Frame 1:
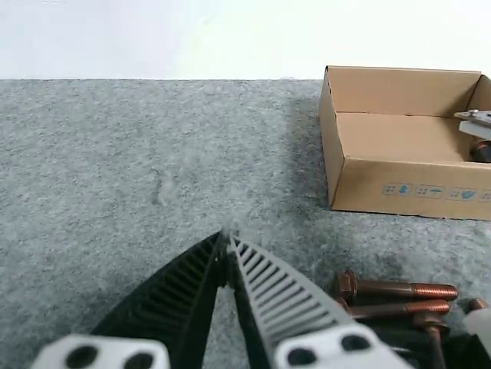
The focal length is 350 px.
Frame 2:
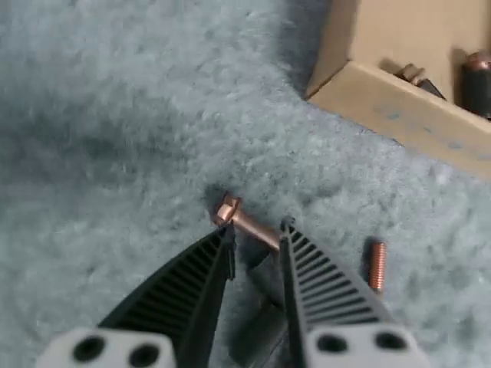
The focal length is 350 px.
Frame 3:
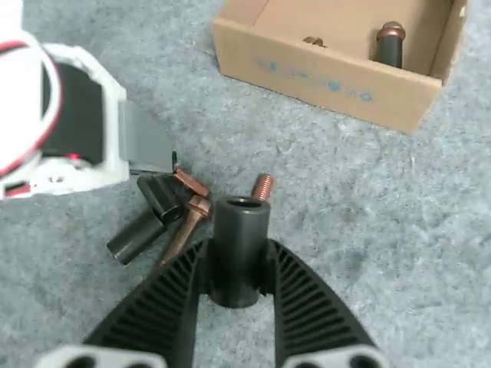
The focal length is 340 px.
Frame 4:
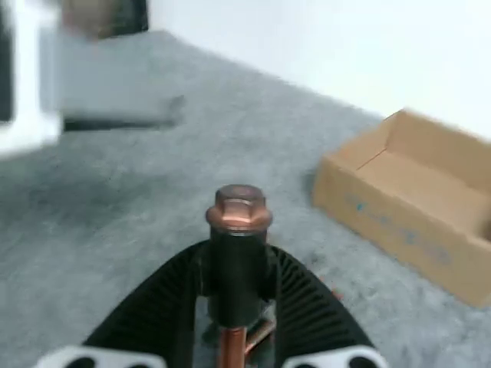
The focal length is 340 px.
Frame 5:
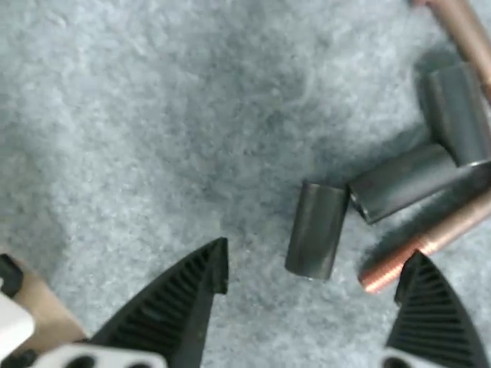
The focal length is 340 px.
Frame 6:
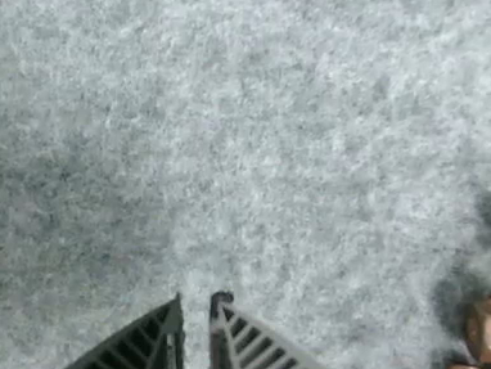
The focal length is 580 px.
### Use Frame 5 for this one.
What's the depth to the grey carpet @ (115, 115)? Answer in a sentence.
The camera is separated from the grey carpet @ (115, 115) by 0.145 m.

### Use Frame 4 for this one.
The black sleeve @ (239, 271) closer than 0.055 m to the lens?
No.

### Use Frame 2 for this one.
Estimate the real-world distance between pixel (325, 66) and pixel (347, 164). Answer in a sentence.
distance from pixel (325, 66) to pixel (347, 164) is roughly 0.061 m

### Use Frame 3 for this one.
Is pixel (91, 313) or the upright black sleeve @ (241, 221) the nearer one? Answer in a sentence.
Weighing pixel (91, 313) against the upright black sleeve @ (241, 221) for camera distance, the nearer is the upright black sleeve @ (241, 221).

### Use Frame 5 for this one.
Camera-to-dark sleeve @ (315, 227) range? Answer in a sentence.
The depth of the dark sleeve @ (315, 227) is 0.122 m.

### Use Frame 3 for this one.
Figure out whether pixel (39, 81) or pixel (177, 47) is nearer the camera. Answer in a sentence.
Of the two, pixel (177, 47) and pixel (39, 81), the one nearest the camera is pixel (39, 81).

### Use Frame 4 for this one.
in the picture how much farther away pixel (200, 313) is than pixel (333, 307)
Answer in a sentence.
The depth of pixel (200, 313) minus the depth of pixel (333, 307) comes out to 0.126 m.

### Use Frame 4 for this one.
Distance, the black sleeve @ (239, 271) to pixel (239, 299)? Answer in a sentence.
The segment joining the black sleeve @ (239, 271) and pixel (239, 299) has a length of 0.010 m.

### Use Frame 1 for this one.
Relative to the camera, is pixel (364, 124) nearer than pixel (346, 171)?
No.

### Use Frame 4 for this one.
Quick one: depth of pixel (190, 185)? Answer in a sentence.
The distance from the camera to pixel (190, 185) is 0.325 m.

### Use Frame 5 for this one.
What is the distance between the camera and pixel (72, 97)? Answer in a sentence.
The z-distance from the camera to pixel (72, 97) is 0.147 m.

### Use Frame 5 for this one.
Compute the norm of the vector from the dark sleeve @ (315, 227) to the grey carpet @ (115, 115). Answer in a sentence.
Measured point to point, the dark sleeve @ (315, 227) and the grey carpet @ (115, 115) are 0.094 m apart.

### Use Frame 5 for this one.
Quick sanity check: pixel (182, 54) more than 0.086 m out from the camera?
Yes.

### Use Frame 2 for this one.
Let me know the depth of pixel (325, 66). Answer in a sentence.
The depth of pixel (325, 66) is 0.198 m.

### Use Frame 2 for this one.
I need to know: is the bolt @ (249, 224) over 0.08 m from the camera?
Yes.

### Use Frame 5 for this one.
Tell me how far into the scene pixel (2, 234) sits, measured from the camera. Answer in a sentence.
The scene depth at pixel (2, 234) is 0.154 m.

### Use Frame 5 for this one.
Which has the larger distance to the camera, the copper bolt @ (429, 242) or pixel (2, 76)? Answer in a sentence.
Seen from the camera, of the copper bolt @ (429, 242) and pixel (2, 76) the further one is pixel (2, 76).

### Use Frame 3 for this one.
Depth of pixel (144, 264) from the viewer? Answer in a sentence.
The estimated depth of pixel (144, 264) from the camera is 0.216 m.

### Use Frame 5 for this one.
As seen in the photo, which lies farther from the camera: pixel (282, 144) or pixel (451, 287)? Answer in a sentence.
Seen from the camera, of pixel (282, 144) and pixel (451, 287) the further one is pixel (282, 144).

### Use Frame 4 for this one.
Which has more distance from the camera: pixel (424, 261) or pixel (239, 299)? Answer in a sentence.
Of pixel (239, 299) and pixel (424, 261), the one sitting further away is pixel (424, 261).

